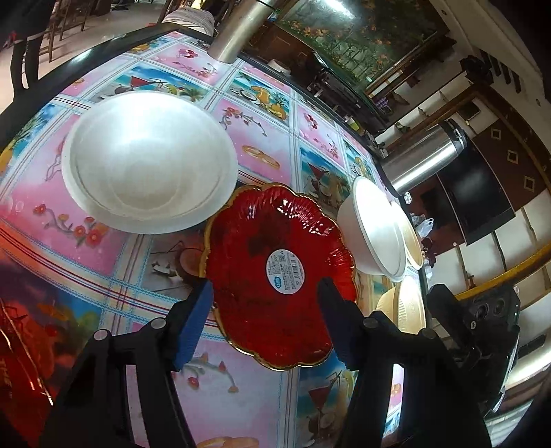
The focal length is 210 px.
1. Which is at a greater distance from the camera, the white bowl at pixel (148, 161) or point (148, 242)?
the white bowl at pixel (148, 161)
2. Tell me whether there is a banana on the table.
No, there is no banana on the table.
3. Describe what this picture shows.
A black gripper reaches over a table with a colourful patterned covering, where a red gold-rimmed plate sits among white bowls and shiny metal containers.
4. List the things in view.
Red gold-rimmed plates, white bowls, shiny metal cylinders, a patterned table covering and a black gripper are in view.
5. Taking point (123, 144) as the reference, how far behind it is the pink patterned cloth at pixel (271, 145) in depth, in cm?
13cm
